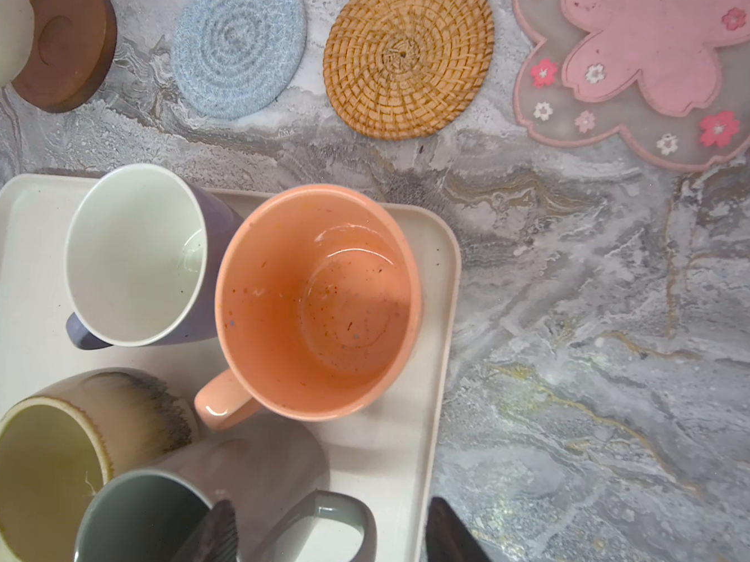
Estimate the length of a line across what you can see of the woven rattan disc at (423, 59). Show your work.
Real size ~ 10.6 cm
Edge pixels: (324, 59), (491, 59)
Apparent size = 491 - 324 = 167 px
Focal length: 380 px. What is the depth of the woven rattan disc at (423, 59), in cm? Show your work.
Distance = focal length * real size / apparent size = 380 * 10.6 / 167 = 24.1 cm
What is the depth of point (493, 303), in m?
0.225
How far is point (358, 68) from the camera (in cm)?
24.9
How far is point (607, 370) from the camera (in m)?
0.207
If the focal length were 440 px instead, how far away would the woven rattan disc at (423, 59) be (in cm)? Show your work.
Distance = focal length * real size / apparent size = 440 * 10.6 / 167 = 27.9 cm
